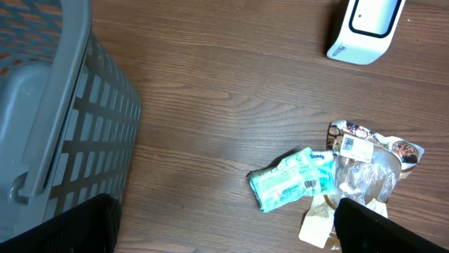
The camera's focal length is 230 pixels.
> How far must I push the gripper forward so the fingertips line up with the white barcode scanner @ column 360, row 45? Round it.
33 centimeters
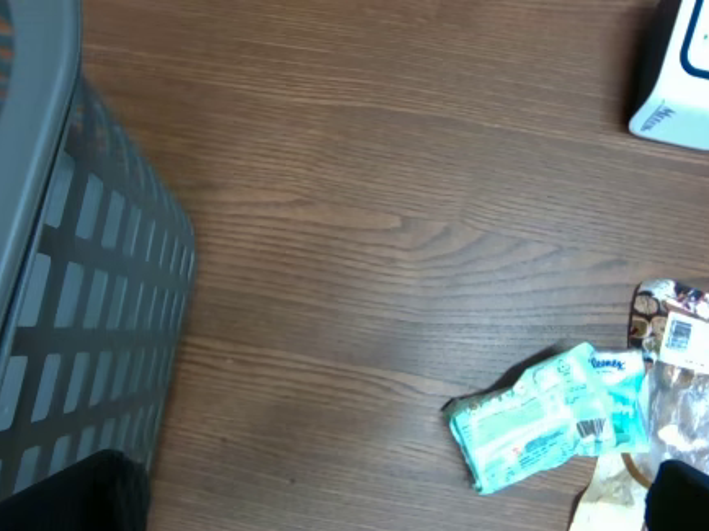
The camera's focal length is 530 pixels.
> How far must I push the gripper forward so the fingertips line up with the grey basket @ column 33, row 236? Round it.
8 centimeters
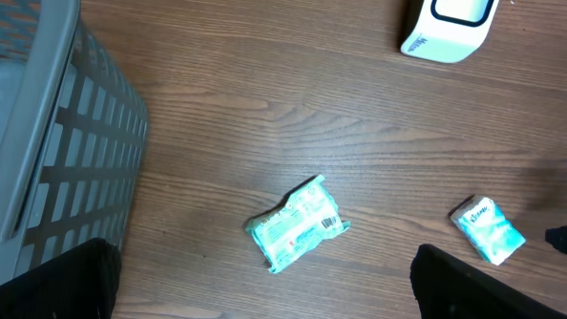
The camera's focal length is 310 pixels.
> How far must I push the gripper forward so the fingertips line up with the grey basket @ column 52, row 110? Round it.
7 centimeters
